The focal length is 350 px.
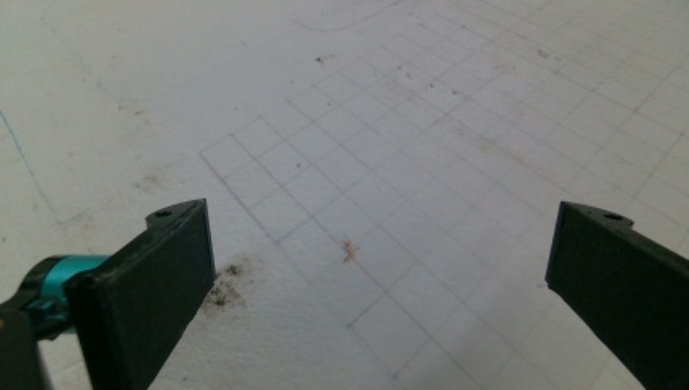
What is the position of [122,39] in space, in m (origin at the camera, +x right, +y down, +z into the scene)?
(-0.157, -0.110, 0.248)

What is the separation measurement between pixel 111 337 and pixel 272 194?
114 millimetres

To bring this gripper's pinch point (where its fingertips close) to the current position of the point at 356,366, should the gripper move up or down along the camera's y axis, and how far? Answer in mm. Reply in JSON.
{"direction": "down", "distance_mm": 54}

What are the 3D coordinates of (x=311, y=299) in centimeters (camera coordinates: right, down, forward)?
(-1.2, 4.1, 13.8)

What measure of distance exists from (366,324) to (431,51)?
7.23 inches

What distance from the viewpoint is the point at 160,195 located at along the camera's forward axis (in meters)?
0.169

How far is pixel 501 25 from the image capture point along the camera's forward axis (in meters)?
0.254

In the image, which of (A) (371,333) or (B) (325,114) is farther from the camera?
(B) (325,114)

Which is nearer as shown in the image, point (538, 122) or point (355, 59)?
point (538, 122)

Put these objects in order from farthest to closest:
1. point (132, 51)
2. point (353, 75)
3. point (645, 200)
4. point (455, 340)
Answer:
point (132, 51), point (353, 75), point (645, 200), point (455, 340)

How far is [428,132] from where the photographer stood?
190 mm

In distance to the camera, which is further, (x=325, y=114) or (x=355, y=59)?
(x=355, y=59)

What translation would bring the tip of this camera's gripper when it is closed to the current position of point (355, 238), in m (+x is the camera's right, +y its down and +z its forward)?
(-0.005, 0.012, 0.041)

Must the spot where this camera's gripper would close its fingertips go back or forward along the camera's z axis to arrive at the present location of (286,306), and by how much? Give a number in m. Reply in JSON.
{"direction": "forward", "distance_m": 0.024}

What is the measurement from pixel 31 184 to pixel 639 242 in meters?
0.239

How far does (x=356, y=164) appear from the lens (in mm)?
178

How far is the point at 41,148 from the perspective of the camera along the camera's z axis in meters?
0.188

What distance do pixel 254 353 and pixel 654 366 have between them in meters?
0.112

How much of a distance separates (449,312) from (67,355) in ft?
0.455

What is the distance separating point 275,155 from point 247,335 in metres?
0.090

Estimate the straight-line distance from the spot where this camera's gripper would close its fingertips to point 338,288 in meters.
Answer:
0.044

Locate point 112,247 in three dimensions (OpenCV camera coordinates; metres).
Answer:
(-0.100, 0.023, 0.152)

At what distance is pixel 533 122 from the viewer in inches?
7.60

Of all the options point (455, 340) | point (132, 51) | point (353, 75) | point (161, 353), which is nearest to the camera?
point (161, 353)

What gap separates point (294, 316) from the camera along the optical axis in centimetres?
13.4

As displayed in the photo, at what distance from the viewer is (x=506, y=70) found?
0.221 m

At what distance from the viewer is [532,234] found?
15.2cm
